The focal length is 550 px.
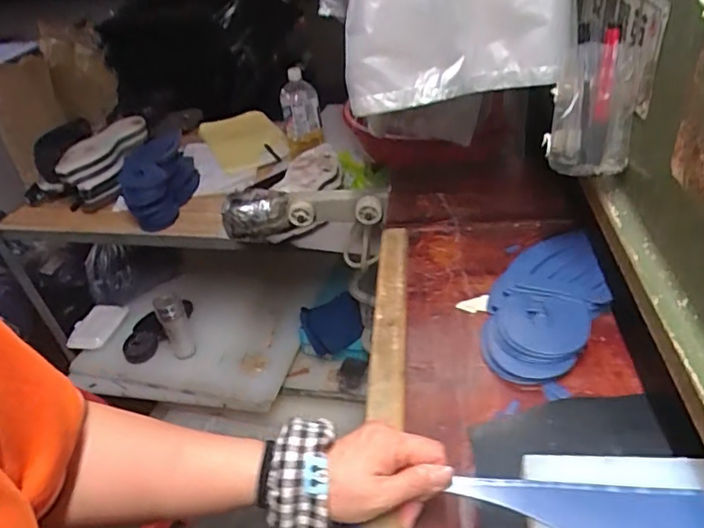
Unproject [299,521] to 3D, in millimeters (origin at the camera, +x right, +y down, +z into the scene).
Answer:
(-37, 181, 388)

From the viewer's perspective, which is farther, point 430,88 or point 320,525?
point 430,88

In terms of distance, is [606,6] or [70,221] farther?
[70,221]

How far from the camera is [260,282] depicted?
1597mm

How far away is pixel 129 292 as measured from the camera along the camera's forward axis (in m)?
1.62

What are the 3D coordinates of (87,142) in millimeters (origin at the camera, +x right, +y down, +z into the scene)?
(-653, -301, 1362)

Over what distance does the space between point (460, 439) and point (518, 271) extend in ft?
0.76

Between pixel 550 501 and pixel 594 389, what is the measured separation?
0.551ft

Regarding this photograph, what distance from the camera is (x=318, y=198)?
3.078 feet

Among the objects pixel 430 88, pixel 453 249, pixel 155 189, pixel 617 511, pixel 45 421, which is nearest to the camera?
pixel 45 421

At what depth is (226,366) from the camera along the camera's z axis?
150.8cm

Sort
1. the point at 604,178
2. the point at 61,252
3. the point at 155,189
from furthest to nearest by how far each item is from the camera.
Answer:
the point at 61,252
the point at 155,189
the point at 604,178

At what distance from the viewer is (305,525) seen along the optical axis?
389 mm

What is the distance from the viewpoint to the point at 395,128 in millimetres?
1053

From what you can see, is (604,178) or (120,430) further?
(604,178)

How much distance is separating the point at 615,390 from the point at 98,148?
4.137ft

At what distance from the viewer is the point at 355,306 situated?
4.729ft

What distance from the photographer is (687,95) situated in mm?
438

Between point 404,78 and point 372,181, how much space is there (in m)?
0.55

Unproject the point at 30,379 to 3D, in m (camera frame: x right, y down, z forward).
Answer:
(-0.180, 0.065, 0.309)

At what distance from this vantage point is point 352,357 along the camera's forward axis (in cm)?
148.7

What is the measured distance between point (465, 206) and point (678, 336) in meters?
0.40

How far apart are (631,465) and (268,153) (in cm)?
120.0
